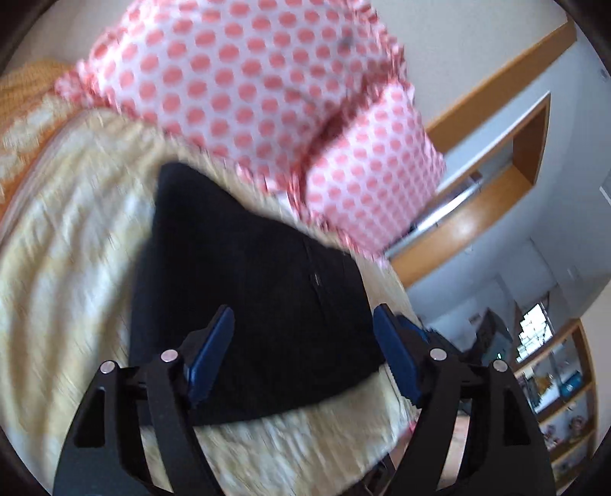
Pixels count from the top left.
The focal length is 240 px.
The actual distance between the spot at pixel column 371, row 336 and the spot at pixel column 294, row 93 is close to 15.4 inches.
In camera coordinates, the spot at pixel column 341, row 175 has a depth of 18.9 inches.
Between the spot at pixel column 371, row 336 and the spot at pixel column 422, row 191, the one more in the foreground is the spot at pixel column 371, row 336.
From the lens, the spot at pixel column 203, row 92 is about 9.9 inches away.
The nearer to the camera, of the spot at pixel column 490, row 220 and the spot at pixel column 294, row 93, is the spot at pixel column 294, row 93.
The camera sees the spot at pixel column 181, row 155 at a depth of 10.7 inches.
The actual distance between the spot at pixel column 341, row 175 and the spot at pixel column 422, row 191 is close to 10.5 inches.
